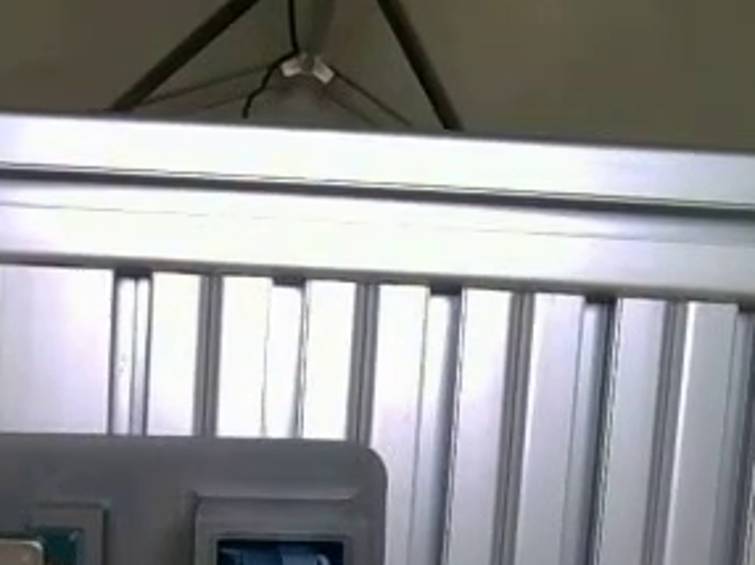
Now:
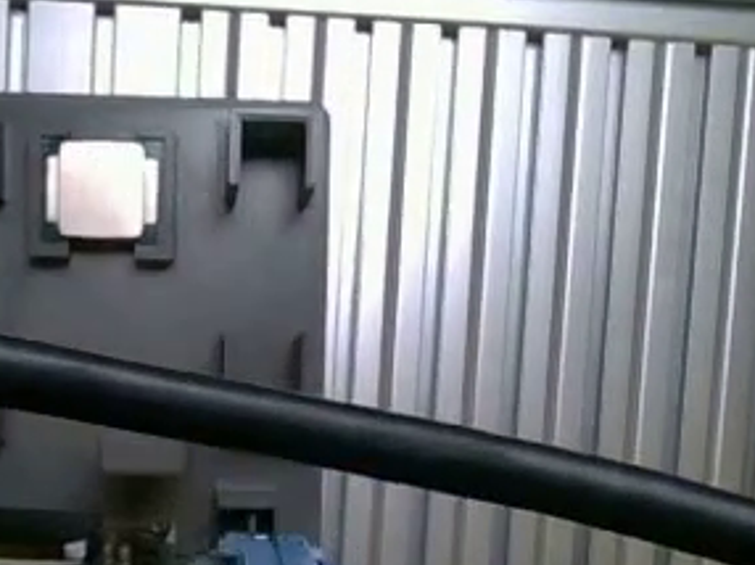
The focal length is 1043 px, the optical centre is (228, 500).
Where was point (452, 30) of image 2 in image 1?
[602, 297]
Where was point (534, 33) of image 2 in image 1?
[747, 302]
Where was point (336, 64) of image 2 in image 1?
[395, 365]
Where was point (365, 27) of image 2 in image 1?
[447, 293]
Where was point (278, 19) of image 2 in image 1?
[291, 280]
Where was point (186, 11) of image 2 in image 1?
[126, 269]
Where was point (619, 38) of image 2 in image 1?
out of view
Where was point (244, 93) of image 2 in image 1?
[229, 418]
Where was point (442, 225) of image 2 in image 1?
out of view
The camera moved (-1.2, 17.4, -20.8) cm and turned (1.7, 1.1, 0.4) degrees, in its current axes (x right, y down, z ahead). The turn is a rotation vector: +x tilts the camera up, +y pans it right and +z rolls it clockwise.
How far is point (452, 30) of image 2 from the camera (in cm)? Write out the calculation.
Match in image 1: (602, 297)
Lens distortion: small
Without the rotation = (602, 297) rotated by (-1.7, -1.1, -0.4) degrees = (576, 328)
Parallax in y = 328 - 30 = 298 px
Pixels from centre = 328 - 500 = -172 px
Depth = (focal length * move down - pixels from centre * move ahead) / parallax = (1043 * 17.4 - (-172) * (-20.8)) / 298 = (18148.2 - 3577.6) / 298 = 14570.6 / 298 = 48.9 cm
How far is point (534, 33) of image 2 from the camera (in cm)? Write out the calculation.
Match in image 1: (747, 302)
Lens distortion: small
Without the rotation = (747, 302) rotated by (-1.7, -1.1, -0.4) degrees = (718, 332)
Parallax in y = 332 - 33 = 299 px
Pixels from centre = 332 - 500 = -168 px
Depth = (focal length * move down - pixels from centre * move ahead) / parallax = (1043 * 17.4 - (-168) * (-20.8)) / 299 = (18148.2 - 3494.4) / 299 = 14653.8 / 299 = 49.0 cm
